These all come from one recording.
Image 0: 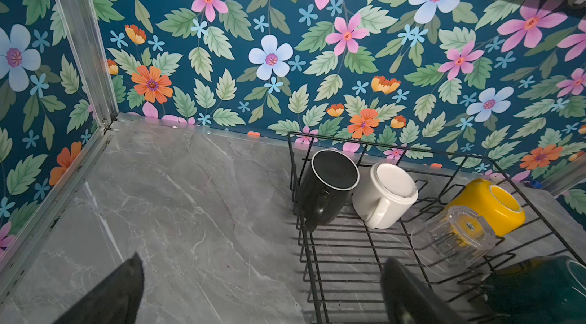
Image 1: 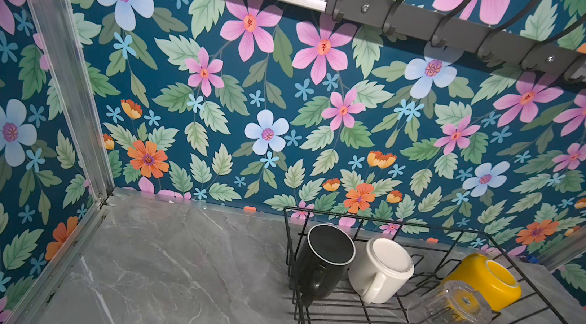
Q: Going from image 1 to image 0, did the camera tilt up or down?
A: down
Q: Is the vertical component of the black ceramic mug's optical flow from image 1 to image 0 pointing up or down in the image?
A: up
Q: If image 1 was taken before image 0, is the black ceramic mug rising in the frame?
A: yes
